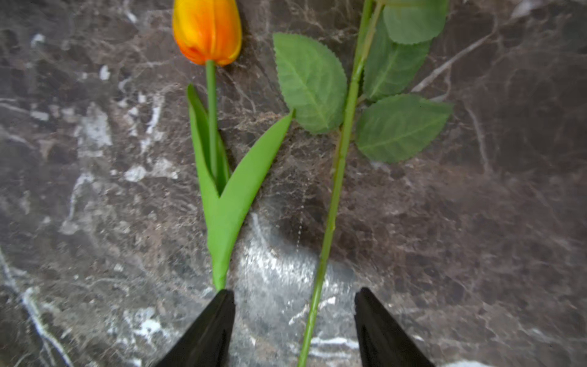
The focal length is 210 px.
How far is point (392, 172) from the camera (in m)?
0.12
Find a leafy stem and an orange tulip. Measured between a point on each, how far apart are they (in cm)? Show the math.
Leafy stem: pixel (367, 20), depth ≈ 11.3 cm
Orange tulip: pixel (206, 20), depth ≈ 10.2 cm
Difference in the image plane ≈ 8.5 cm
Depth difference = 11.3 − 10.2 = 1.1 cm
Total distance = √(difference in the image plane² + depth difference²) = √(8.5² + 1.1²) = 8.6 cm
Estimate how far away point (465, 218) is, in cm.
11.8
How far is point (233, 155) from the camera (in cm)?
13.7
